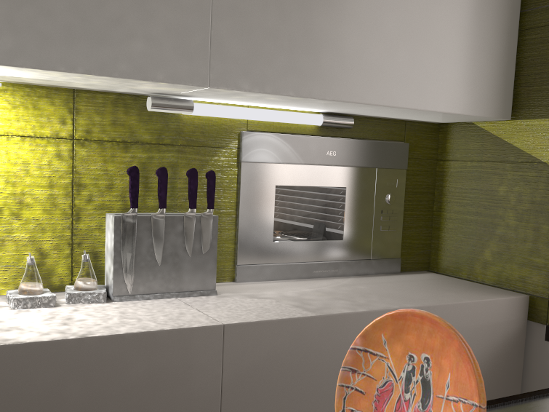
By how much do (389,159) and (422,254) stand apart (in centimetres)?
40

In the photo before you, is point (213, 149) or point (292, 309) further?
point (213, 149)

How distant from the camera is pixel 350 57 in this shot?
1754 mm

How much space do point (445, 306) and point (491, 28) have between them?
868 millimetres

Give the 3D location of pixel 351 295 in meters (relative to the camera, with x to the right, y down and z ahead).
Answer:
(0.23, 0.26, 1.88)

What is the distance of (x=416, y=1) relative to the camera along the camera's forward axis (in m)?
1.85

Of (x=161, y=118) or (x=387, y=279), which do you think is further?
(x=387, y=279)

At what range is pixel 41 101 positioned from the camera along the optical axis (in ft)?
5.52

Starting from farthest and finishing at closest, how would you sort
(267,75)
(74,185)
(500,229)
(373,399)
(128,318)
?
(500,229) → (74,185) → (267,75) → (128,318) → (373,399)

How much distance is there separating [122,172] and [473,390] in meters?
1.40

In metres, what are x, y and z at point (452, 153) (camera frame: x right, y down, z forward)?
(0.64, -0.19, 2.32)

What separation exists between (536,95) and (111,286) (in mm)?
1399

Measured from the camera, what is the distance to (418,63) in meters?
1.87

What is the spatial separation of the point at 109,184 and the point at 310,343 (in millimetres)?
703

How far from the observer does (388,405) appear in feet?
2.09

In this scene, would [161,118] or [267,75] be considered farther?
[161,118]

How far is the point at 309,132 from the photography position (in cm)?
210

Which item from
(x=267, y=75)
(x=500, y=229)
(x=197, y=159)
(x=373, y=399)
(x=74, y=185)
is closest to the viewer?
(x=373, y=399)

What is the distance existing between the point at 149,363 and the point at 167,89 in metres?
0.68

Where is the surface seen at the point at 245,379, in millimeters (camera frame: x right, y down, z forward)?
(-69, 413, 1518)

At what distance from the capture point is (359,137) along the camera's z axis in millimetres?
2203

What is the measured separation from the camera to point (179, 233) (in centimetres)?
174

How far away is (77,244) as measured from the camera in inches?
69.1
